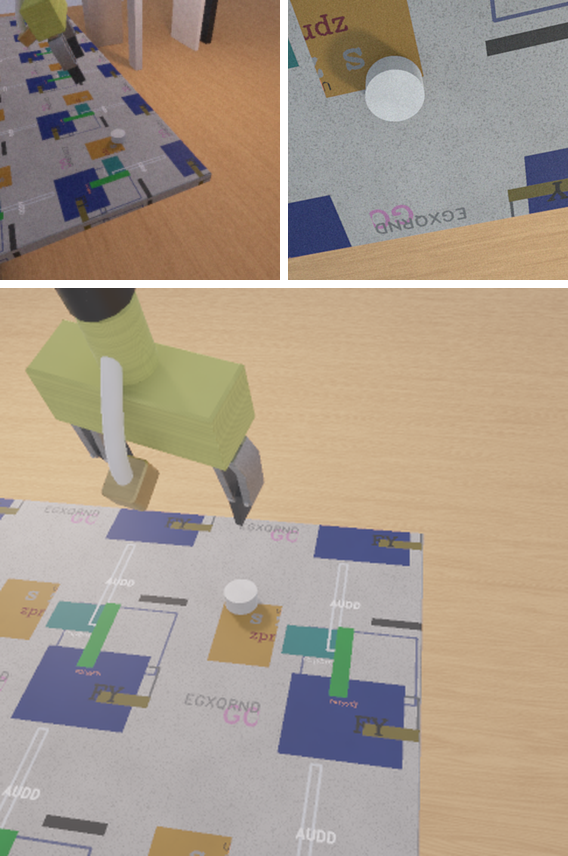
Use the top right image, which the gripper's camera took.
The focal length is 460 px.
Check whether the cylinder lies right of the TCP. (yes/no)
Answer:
No
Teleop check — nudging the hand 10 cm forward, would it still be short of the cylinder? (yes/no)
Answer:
Yes
